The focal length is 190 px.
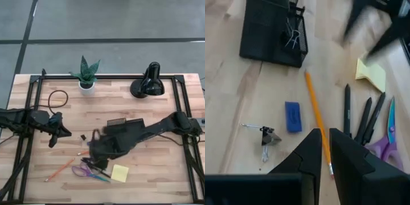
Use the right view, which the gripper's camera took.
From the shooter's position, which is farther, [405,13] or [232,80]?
[232,80]

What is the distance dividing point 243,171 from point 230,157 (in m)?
0.02

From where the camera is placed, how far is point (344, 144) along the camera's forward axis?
8.2cm

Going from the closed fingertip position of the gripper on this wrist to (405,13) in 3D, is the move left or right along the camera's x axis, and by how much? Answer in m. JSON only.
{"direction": "right", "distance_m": 0.094}

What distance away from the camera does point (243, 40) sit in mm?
304

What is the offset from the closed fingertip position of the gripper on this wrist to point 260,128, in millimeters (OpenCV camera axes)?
(-73, 14, 133)

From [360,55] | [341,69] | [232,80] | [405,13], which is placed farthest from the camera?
[360,55]

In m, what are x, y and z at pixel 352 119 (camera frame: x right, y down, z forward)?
(0.075, 0.029, 0.307)

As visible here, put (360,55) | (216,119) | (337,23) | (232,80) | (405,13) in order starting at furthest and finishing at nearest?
(337,23)
(360,55)
(232,80)
(216,119)
(405,13)

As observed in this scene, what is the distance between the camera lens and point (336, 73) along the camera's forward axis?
0.36 metres

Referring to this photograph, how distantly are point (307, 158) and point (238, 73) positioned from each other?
0.793 feet

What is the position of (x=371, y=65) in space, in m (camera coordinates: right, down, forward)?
(0.136, -0.078, 0.392)

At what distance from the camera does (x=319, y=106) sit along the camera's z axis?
29.8cm

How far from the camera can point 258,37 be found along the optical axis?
31.9 centimetres

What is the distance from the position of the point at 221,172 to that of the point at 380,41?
23.3 cm

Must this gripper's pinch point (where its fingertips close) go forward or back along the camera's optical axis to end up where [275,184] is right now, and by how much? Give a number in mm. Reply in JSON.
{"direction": "back", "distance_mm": 75}

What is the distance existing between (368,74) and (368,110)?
8.5cm

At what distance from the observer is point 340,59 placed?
0.39m

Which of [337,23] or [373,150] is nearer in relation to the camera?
[373,150]

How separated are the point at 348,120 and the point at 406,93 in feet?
0.66

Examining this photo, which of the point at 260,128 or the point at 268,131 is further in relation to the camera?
the point at 260,128

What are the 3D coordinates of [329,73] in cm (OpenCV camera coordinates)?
(4.2, -5.6, 35.3)

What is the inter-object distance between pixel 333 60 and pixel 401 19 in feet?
0.61

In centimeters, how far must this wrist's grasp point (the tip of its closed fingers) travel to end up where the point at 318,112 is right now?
17.8

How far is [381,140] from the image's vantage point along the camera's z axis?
11.66 inches

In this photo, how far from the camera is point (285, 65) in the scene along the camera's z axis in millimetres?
320

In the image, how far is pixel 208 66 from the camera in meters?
0.27
